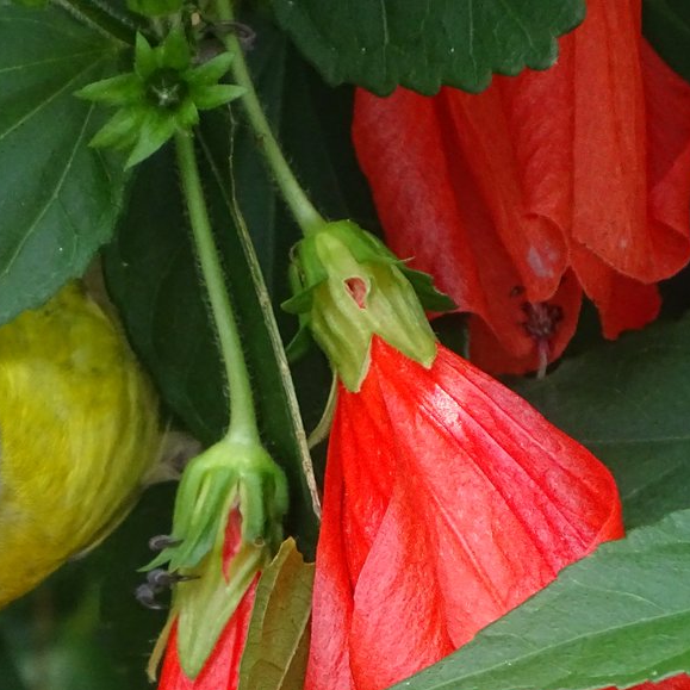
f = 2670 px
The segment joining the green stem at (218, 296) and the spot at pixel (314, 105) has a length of 40 millimeters.
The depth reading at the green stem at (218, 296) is 236 millimeters.
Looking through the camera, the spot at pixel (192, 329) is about 254 millimeters away.
